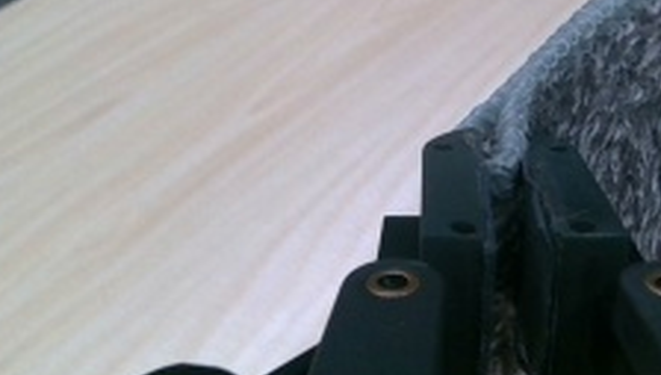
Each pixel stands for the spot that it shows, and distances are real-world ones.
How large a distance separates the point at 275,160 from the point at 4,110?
13.9cm

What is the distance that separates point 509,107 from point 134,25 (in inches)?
10.99

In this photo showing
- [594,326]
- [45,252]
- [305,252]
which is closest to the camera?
[594,326]

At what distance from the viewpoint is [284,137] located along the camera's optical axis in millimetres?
269

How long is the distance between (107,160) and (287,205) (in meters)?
0.086

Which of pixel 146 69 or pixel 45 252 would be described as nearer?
pixel 45 252

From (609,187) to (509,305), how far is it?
0.083 ft

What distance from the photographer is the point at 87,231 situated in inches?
10.42

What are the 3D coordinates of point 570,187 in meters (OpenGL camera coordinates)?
(0.032, 0.000, -0.081)

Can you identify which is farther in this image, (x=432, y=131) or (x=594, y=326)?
(x=432, y=131)

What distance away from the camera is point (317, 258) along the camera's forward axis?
9.15 inches

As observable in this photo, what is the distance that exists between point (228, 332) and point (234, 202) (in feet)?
0.173

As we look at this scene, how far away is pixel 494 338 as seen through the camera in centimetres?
9.1

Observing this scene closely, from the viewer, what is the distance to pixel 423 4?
0.980 ft

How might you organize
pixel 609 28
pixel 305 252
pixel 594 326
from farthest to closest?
pixel 305 252
pixel 609 28
pixel 594 326

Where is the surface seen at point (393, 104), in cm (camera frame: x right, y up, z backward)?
(2.7, 3.4, -26.6)

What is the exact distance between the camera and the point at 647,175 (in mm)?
97

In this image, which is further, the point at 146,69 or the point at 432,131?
the point at 146,69

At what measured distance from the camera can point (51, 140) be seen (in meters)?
0.300

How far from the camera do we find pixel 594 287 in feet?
0.237

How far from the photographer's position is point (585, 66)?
0.307 feet

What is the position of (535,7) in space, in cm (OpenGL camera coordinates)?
(9.4, 8.3, -28.1)
